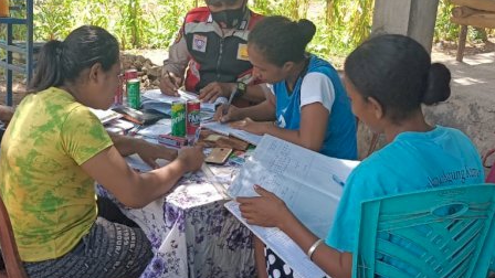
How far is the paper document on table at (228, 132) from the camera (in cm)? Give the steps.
Opposite edges: (202, 122), (260, 141)
Physical span ≈ 27.3 cm
Span in the image = √((260 − 202)² + (141 − 122)²) = 61 px
Focal length ≈ 600 px
Depth = focal length × physical span ÷ span in the image = 600 × 27.3 ÷ 61 = 268.5 cm
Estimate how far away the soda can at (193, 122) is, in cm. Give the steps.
Opposite edges: (193, 100), (193, 139)
Physical span ≈ 17.0 cm
Span in the image = 139 − 100 = 39 px
Depth = focal length × physical span ÷ span in the image = 600 × 17.0 ÷ 39 = 261.5 cm
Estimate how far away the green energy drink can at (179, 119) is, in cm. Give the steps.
Opposite edges: (178, 101), (178, 137)
Physical span ≈ 15.5 cm
Span in the image = 137 − 101 = 36 px
Depth = focal length × physical span ÷ span in the image = 600 × 15.5 ÷ 36 = 258.3 cm
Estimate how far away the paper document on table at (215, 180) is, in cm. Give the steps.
Opposite edges: (201, 165), (229, 200)
Physical span ≈ 16.2 cm
Span in the image = √((229 − 201)² + (200 − 165)²) = 45 px
Depth = focal length × physical span ÷ span in the image = 600 × 16.2 ÷ 45 = 216.0 cm
